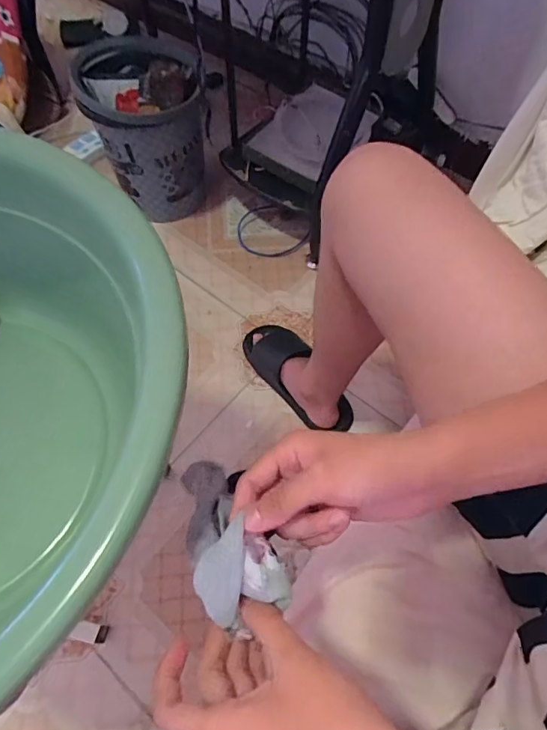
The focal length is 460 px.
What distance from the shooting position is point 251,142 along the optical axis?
3.682ft

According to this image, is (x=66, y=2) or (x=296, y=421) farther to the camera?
(x=66, y=2)

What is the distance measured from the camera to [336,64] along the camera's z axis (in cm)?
141.3

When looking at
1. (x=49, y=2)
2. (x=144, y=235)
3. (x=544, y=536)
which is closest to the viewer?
(x=144, y=235)

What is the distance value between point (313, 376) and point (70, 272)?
1.333 feet

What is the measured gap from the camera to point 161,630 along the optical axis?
28.32 inches

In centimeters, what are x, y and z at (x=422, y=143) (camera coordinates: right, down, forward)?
(40.9, -60.9, 124.6)

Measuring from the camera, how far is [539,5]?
811 millimetres

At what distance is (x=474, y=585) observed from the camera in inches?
16.58

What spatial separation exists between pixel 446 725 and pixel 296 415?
583 millimetres

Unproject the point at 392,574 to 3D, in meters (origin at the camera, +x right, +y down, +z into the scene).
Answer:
(0.111, 0.196, 0.430)

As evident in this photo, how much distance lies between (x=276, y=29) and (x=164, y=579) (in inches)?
64.54

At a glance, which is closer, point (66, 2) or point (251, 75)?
point (251, 75)

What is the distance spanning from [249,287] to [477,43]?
656 millimetres

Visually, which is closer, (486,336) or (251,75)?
(486,336)

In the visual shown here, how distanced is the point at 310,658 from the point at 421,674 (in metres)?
0.20

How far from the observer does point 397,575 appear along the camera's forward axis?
1.403 feet

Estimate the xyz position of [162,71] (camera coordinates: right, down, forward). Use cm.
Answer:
(-24.8, -65.2, 100.9)

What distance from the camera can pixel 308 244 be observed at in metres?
1.14

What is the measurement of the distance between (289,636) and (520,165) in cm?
69.3

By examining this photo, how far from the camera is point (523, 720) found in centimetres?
30.5

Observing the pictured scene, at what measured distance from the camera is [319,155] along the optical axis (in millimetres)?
1114

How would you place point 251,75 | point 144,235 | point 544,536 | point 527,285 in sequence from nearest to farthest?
point 144,235 → point 544,536 → point 527,285 → point 251,75
